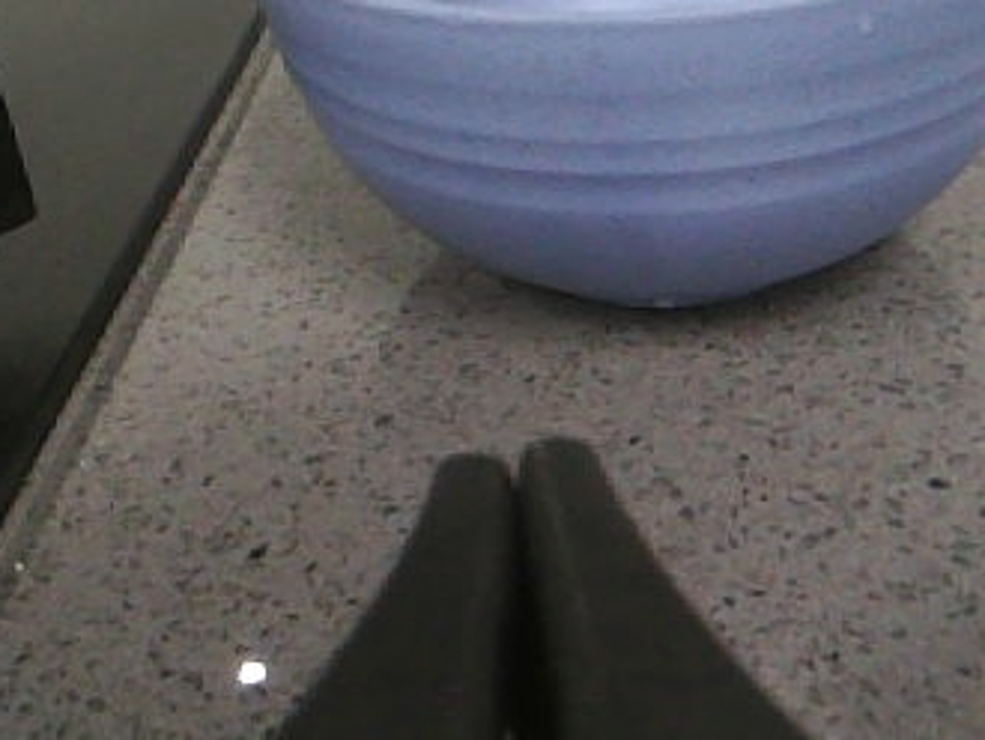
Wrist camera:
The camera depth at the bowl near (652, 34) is 7.8 in.
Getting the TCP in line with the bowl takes 0.7 in to the right and 0.7 in up.
